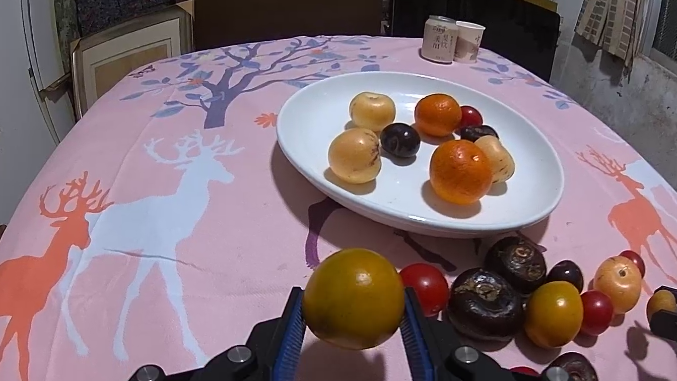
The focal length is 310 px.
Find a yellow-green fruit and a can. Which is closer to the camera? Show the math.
Yellow-green fruit: pixel (354, 292), depth ≈ 9.6 cm
Can: pixel (441, 30), depth ≈ 48.3 cm
Comparison: 9.6 < 48.3
Answer: yellow-green fruit
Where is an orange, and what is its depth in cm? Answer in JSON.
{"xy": [461, 173], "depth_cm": 19.9}
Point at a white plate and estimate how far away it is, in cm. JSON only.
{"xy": [402, 200], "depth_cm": 22.2}
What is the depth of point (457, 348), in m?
0.08
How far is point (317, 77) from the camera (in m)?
0.42
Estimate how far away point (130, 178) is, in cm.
22.7
